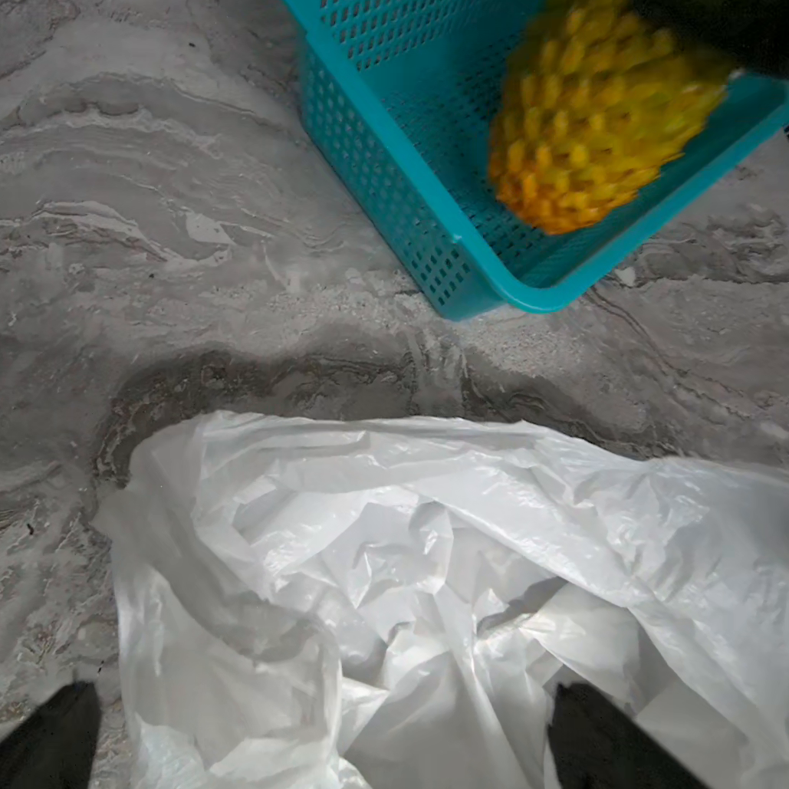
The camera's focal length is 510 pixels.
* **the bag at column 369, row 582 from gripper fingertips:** 21 cm
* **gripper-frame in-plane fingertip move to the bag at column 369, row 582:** right by 2 cm; down by 12 cm
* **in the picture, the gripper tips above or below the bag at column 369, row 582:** below
